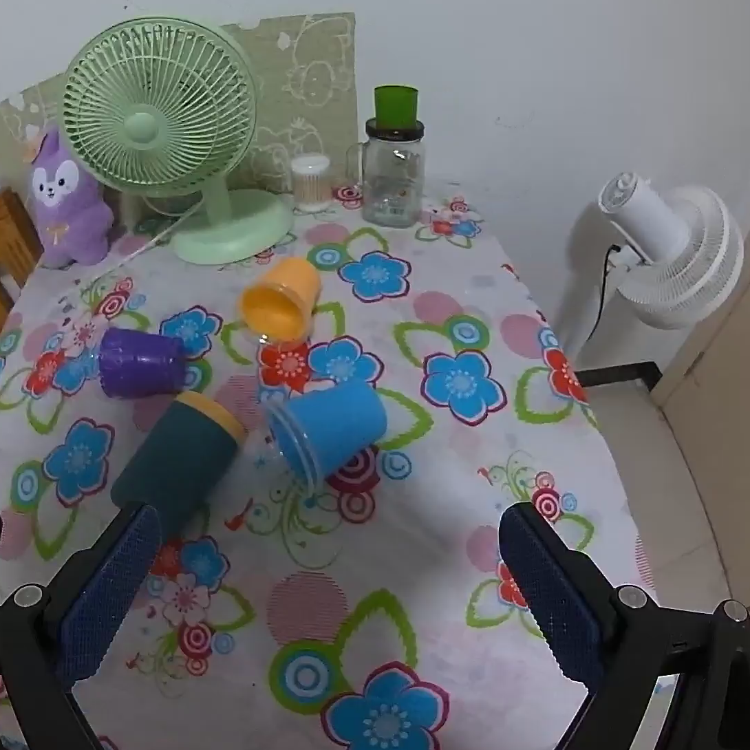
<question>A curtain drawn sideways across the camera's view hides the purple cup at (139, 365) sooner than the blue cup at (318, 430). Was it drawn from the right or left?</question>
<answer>Left.</answer>
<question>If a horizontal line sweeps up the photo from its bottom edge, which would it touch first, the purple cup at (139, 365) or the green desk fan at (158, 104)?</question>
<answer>The purple cup.</answer>
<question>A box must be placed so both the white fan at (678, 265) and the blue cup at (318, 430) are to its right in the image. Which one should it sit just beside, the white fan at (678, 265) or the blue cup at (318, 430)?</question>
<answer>The blue cup.</answer>
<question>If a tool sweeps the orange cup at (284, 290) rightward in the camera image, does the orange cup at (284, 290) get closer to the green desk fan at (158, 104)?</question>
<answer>No.</answer>
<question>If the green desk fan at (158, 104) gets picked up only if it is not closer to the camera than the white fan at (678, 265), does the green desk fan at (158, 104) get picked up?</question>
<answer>No.</answer>
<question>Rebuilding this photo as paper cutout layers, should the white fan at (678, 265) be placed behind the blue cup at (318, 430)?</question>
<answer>Yes.</answer>
